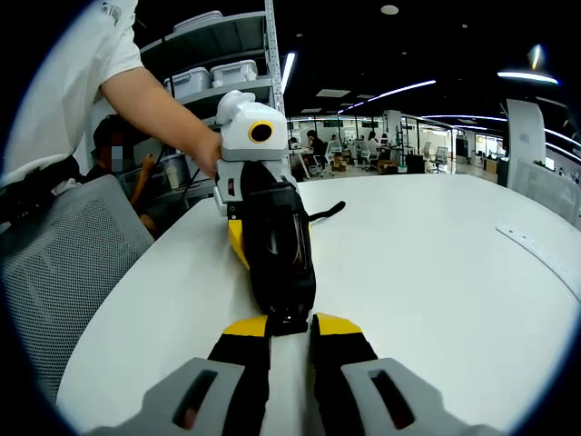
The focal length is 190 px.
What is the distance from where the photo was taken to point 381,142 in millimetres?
4610

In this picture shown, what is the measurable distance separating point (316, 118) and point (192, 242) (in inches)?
231.29

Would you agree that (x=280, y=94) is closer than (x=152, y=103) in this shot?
No

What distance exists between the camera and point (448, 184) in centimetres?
44.1

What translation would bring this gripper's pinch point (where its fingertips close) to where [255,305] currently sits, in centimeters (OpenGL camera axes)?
(-3.5, -0.3, -1.6)

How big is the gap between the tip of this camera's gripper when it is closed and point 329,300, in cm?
2.8

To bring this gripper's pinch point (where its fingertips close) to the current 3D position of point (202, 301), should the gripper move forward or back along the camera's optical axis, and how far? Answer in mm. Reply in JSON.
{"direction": "forward", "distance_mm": 22}

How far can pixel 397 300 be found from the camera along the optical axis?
0.125 meters

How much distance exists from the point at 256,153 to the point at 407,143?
5.799m

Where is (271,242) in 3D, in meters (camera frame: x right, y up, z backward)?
(-0.013, -0.010, -0.114)

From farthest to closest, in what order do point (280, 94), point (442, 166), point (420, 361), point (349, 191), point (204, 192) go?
1. point (442, 166)
2. point (204, 192)
3. point (280, 94)
4. point (349, 191)
5. point (420, 361)

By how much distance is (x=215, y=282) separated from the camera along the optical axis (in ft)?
0.559

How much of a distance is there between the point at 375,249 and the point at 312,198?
0.223 m

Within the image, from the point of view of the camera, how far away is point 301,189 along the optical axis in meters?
0.479

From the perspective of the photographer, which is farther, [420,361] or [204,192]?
[204,192]

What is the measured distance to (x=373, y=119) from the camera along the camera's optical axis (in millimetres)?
4917

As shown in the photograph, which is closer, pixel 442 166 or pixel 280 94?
pixel 280 94

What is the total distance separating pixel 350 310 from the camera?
12.7 centimetres

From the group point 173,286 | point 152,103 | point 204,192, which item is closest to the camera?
point 173,286

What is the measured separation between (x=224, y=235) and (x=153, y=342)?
0.628ft

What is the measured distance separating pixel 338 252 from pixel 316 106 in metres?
5.942

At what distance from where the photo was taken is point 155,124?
0.218 meters

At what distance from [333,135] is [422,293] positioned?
569.8 cm

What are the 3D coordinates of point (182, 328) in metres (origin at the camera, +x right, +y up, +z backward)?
(-0.087, -0.081, -0.116)

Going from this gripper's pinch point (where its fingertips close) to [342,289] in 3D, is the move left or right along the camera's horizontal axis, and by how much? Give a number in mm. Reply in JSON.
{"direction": "right", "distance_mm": 36}

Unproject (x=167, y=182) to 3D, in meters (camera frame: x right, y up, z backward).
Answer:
(-0.860, 0.290, -1.081)

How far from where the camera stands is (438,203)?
305mm
